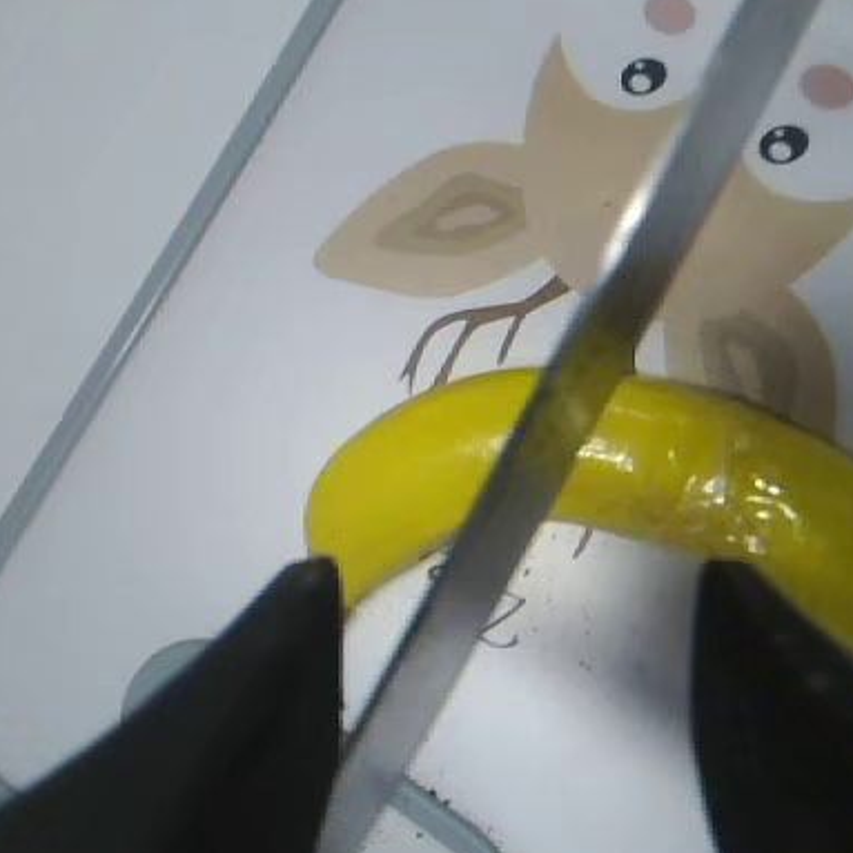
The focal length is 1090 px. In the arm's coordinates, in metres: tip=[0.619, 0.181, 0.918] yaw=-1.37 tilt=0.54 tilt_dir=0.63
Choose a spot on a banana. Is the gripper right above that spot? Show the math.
Banana: at (684, 468)
Spot straight below the gripper: (651, 550)
Offset right in the image: about 0.011 m
Offset up in the image: about 0.020 m
Image right, in the arm's axes = (cos(yaw), sin(yaw)) = (cos(-1.37), sin(-1.37)) = (0.199, -0.980)
Image up, in the arm's axes = (-sin(yaw), cos(yaw)) = (0.980, 0.199)
Move = offset right * image right + offset up * image up = 0.011 * (0.199, -0.980) + 0.020 * (0.980, 0.199) = (0.022, -0.007) m
New position = tip + move = (0.619, 0.181) + (0.022, -0.007) = (0.641, 0.174) m
Length of the move = sqrt(0.022^2 + (-0.007)^2) = 0.023 m
Lined up (within 0.02 m)? 0.023 >= 0.02, so no
